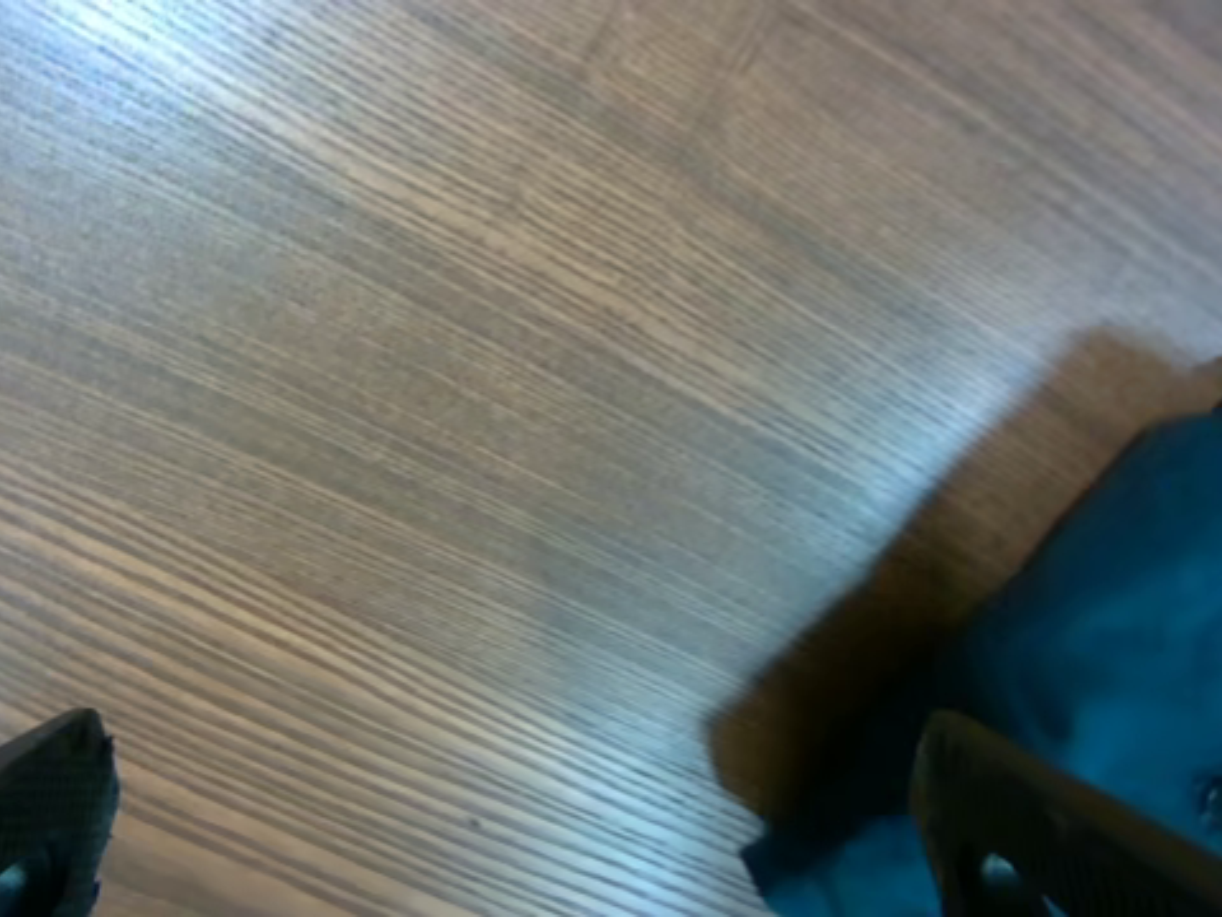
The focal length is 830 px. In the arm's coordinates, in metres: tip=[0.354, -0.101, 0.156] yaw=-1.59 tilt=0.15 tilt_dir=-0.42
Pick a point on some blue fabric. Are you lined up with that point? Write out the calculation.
Blue fabric: pixel (1144, 663)
Spot straight below the gripper: (486, 397)
Gap right in the picture ≈ 0.196 m
Gap up in the picture ≈ -0.070 m
Picture right, in the arm's axes = (cos(yaw), sin(yaw)) = (cos(-1.59), sin(-1.59)) = (-0.019, -1.000)
Picture up, in the arm's axes = (-sin(yaw), cos(yaw)) = (1.000, -0.019)
Move = gap right × picture right + gap up × picture up = 0.196 × (-0.019, -1.000) + (-0.070) × (1.000, -0.019) = (-0.074, -0.195) m
Target = tip + move = (0.354, -0.101) + (-0.074, -0.195) = (0.280, -0.296) m
Distance to move = √((-0.074)² + (-0.195)²) = 0.209 m
Lined up (within 0.02 m)? 0.209 ≥ 0.02, so no
